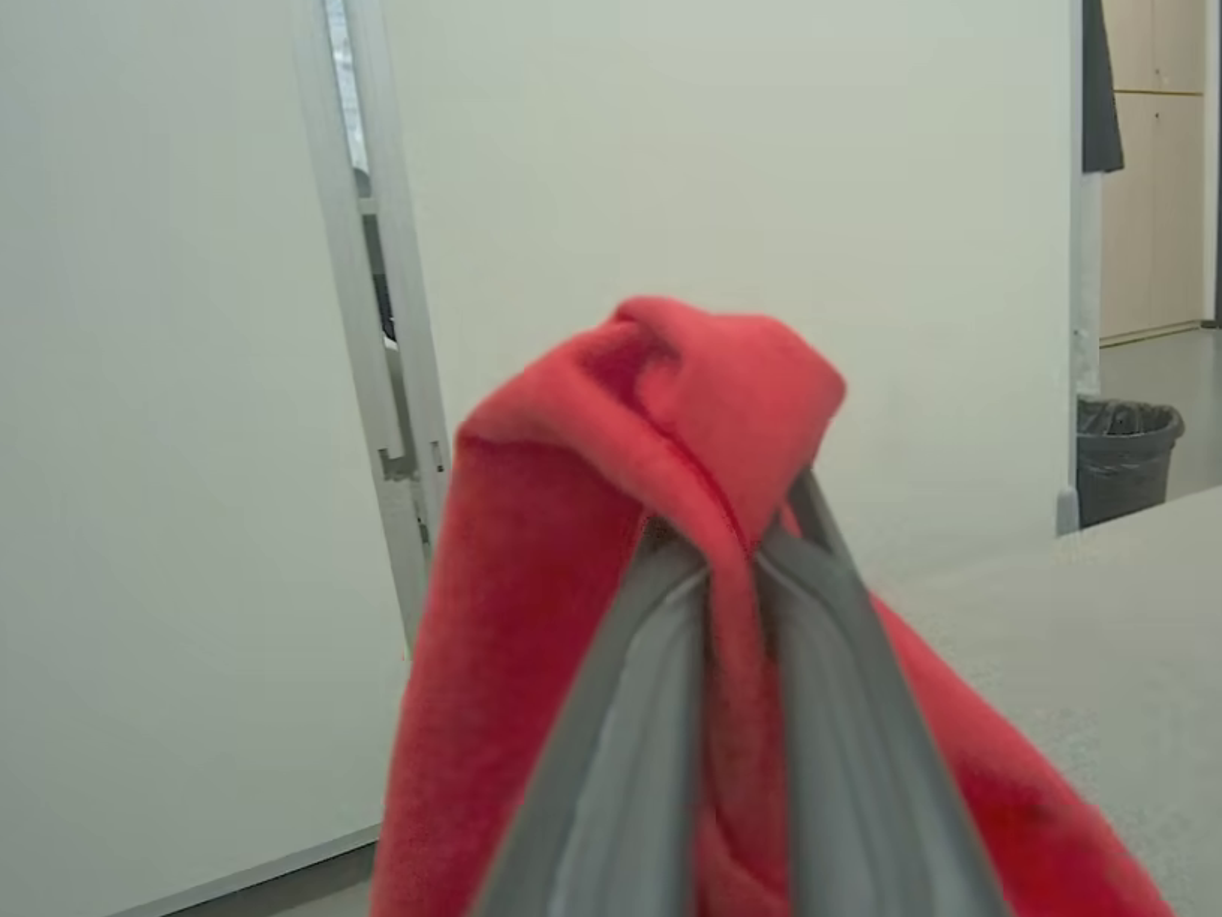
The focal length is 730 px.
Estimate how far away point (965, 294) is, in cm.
106.3
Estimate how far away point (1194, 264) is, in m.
3.408
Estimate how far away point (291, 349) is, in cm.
72.5
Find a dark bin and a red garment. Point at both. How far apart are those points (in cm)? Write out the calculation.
Dark bin: pixel (1125, 432), depth ~ 130.4 cm
Red garment: pixel (659, 420), depth ~ 8.6 cm
Difference in the image plane ~ 74.7 cm
Depth difference = 130.4 - 8.6 = 121.8 cm
Straight-line distance = sqrt(difference in the image plane**2 + depth difference**2) = sqrt(74.7**2 + 121.8**2) = 142.9 cm
